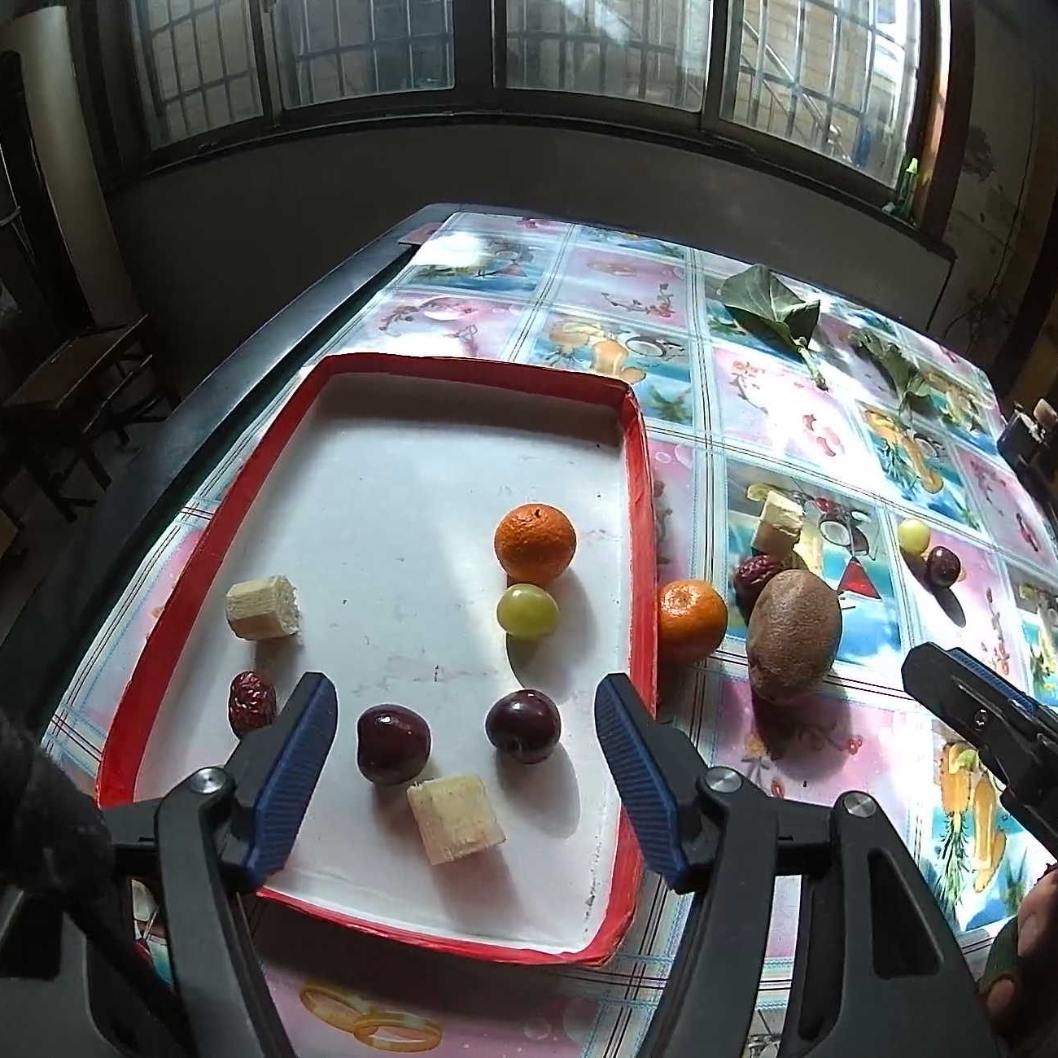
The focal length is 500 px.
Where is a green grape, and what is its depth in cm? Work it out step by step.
Position in the image: (526, 611)
Opposite edges: (496, 609), (557, 616)
Size in pixels = √((557 − 496)² + (616 − 609)²) = 61 px
True size ≈ 2.5 cm
Distance from the camera = focal length × true size ÷ size in pixels = 500 × 2.5 ÷ 61 = 20.5 cm
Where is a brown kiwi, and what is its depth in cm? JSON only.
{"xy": [793, 636], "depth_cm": 17.0}
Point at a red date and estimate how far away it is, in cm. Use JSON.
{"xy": [250, 702], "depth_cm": 17.5}
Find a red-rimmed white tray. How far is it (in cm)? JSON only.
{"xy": [640, 522], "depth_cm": 22.2}
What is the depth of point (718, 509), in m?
0.25
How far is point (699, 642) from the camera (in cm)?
18.3
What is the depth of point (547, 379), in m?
0.29
